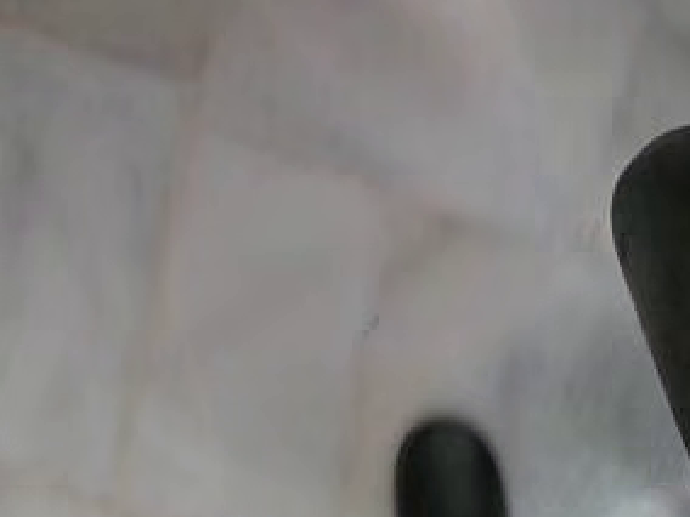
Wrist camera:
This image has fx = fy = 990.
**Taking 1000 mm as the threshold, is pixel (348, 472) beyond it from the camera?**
No.

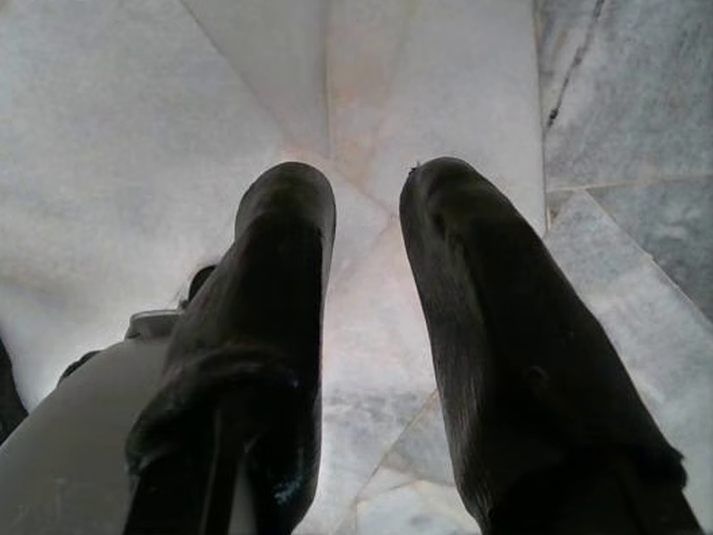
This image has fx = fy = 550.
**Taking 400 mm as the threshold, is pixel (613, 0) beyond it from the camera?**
Yes.

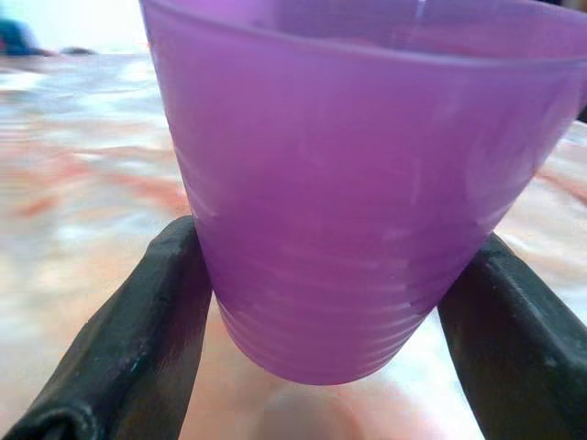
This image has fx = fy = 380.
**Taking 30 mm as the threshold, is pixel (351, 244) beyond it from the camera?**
Yes.

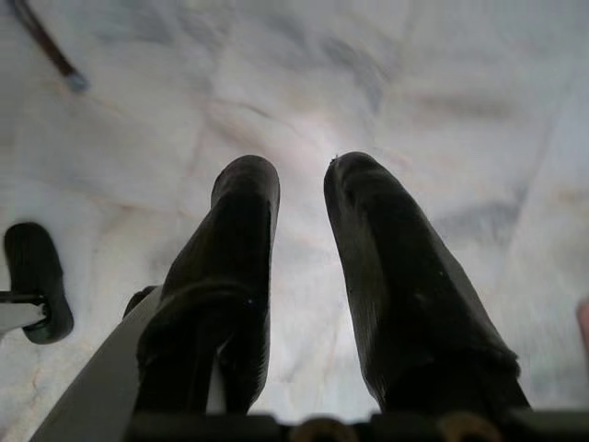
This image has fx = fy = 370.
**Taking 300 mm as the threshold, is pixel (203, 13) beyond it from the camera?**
Yes.

